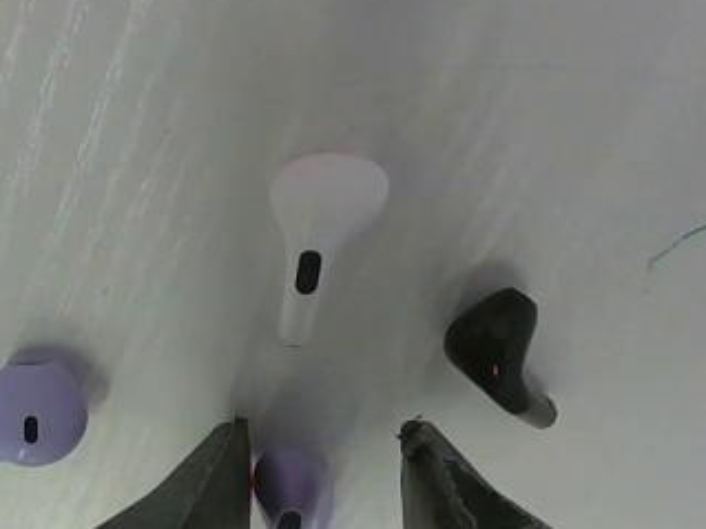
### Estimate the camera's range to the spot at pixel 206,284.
~13.4 centimeters

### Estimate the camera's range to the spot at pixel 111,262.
~12.9 centimeters

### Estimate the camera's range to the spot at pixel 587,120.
~13.4 centimeters

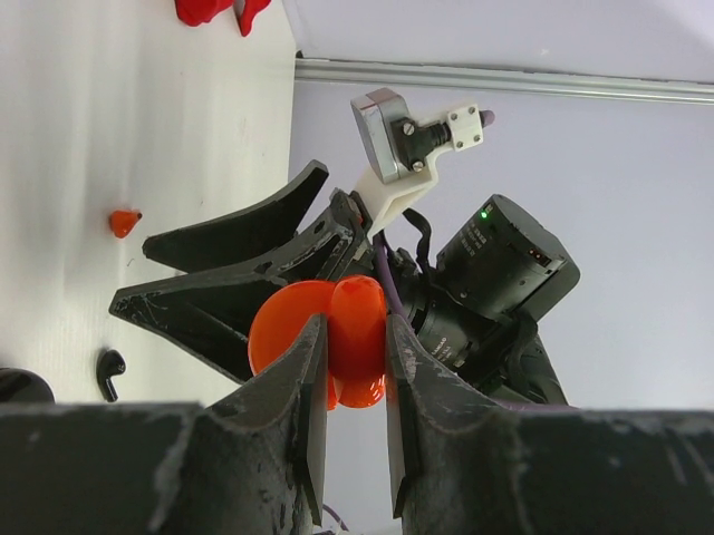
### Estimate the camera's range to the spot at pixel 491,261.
~24.6 centimeters

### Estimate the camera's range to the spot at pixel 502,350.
~27.8 centimeters

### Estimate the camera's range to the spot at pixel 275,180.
~68.2 centimeters

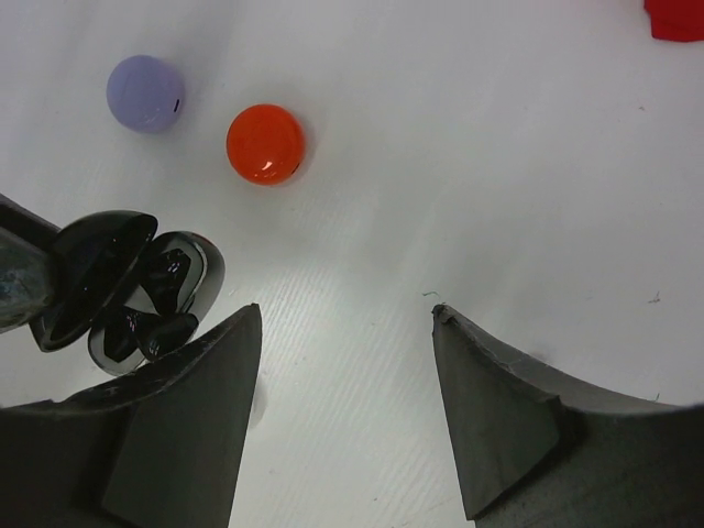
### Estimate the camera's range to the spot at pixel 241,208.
~28.2 centimeters

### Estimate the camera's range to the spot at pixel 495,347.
~10.4 centimeters

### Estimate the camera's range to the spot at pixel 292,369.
~28.0 centimeters

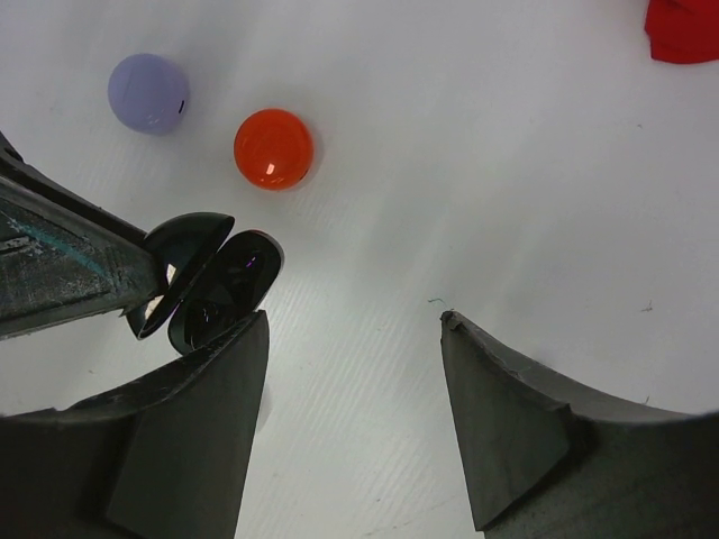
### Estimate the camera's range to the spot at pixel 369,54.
~27.1 centimeters

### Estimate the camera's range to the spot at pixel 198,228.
~12.9 centimeters

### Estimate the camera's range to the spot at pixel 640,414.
~6.3 centimeters

